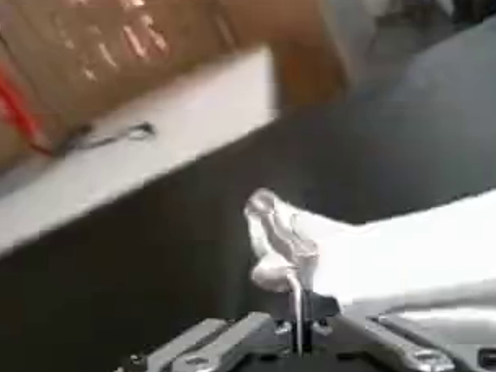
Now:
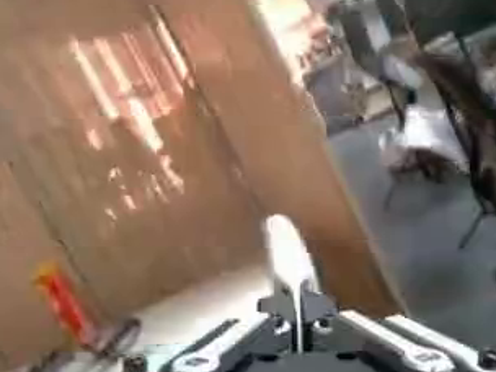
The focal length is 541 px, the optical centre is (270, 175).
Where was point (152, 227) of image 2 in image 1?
[104, 31]
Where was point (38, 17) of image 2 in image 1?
out of view
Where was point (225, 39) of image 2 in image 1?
out of view
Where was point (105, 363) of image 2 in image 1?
[60, 159]
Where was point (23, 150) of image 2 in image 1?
out of view
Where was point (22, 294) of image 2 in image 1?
out of view
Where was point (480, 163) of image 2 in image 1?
out of view
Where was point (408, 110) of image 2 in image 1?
out of view
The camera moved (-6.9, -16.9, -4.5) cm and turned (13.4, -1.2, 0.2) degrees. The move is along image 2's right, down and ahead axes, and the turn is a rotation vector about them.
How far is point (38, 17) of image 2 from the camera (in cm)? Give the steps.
Same point in image 1: out of view, so can't triangulate
Estimated depth ≈ 128.9 cm
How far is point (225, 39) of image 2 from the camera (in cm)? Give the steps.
Same point in image 1: out of view, so can't triangulate
Estimated depth ≈ 110.8 cm
